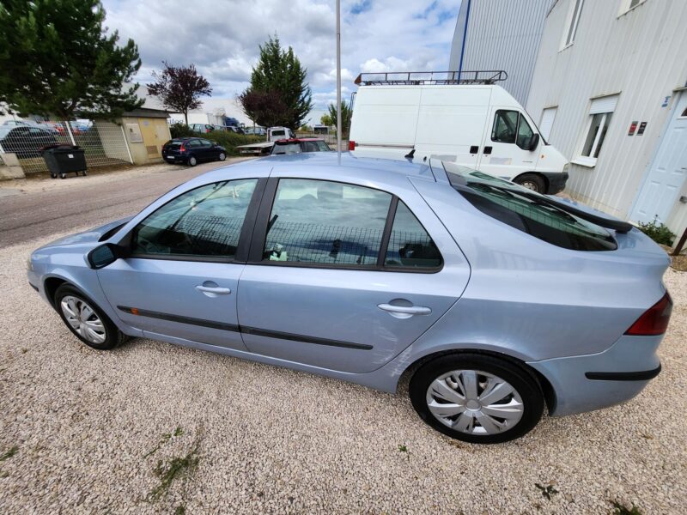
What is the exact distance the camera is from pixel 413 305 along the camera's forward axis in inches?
59.5

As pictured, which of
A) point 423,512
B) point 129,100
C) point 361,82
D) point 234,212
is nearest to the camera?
point 423,512

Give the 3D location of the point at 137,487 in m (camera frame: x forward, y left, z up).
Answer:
(1.59, 1.09, -1.21)

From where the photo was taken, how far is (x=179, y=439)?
1.83m

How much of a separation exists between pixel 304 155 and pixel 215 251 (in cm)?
94

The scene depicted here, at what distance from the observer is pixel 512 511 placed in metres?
1.47

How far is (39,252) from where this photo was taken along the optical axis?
2455 millimetres

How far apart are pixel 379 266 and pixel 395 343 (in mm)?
435

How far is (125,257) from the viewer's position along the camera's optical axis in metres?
2.00

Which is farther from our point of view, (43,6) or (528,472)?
(43,6)

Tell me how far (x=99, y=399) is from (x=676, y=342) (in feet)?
15.1

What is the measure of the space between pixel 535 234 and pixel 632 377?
0.84 metres

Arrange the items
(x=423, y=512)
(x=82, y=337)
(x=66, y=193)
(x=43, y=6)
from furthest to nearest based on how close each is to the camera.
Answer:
(x=43, y=6)
(x=66, y=193)
(x=82, y=337)
(x=423, y=512)

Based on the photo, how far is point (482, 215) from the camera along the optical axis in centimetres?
149

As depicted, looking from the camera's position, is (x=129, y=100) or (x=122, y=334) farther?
(x=129, y=100)

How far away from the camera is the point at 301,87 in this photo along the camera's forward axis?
33906mm

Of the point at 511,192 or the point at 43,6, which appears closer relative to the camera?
the point at 511,192

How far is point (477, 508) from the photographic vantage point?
4.89ft

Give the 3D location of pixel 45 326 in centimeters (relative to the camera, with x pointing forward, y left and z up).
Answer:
(288, 285, -66)

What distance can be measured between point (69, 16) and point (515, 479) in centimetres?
1893

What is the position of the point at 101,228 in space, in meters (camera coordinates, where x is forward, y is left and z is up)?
(2.65, 2.13, 0.25)

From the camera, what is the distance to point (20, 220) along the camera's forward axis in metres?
6.65

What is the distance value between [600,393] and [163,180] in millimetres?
13541
